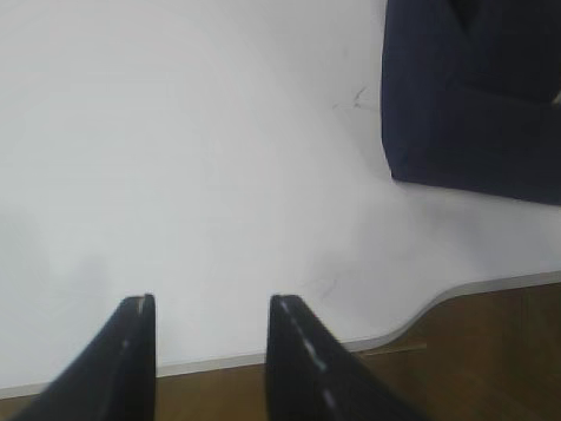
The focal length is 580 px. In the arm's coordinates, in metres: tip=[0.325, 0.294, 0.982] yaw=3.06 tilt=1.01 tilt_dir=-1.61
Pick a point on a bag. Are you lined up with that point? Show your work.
Bag: pixel (483, 63)
Where the gripper would land if lowered vertically: below the picture
Gap right in the picture ≈ 0.128 m
Gap up in the picture ≈ 0.173 m
Picture right, in the arm's axes = (cos(yaw), sin(yaw)) = (cos(3.06), sin(3.06)) = (-0.997, 0.082)
Picture up, in the arm's axes = (-sin(yaw), cos(yaw)) = (-0.082, -0.997)
Move = gap right × picture right + gap up × picture up = 0.128 × (-0.997, 0.082) + 0.173 × (-0.082, -0.997) = (-0.142, -0.162) m
Target = tip + move = (0.325, 0.294) + (-0.142, -0.162) = (0.183, 0.132) m
Length of the move = √((-0.142)² + (-0.162)²) = 0.215 m
Lined up (within 0.02 m)? 0.215 ≥ 0.02, so no
